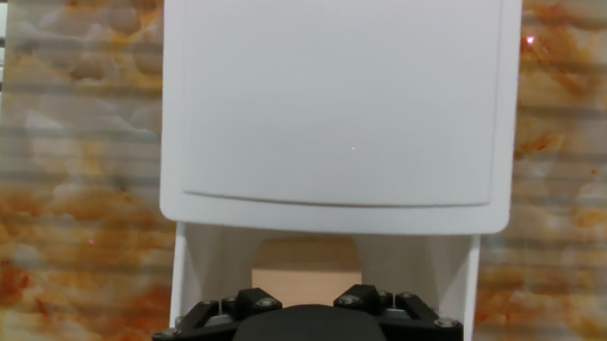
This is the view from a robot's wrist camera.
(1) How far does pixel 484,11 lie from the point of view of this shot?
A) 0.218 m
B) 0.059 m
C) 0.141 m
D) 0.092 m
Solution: A)
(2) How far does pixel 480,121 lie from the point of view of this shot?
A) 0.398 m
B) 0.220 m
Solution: B)
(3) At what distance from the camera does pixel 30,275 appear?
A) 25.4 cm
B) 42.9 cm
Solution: B)
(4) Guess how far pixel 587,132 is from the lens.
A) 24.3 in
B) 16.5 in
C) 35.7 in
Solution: B)
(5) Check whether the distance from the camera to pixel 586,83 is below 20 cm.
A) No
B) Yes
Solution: A)
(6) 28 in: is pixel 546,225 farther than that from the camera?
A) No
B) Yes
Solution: A)
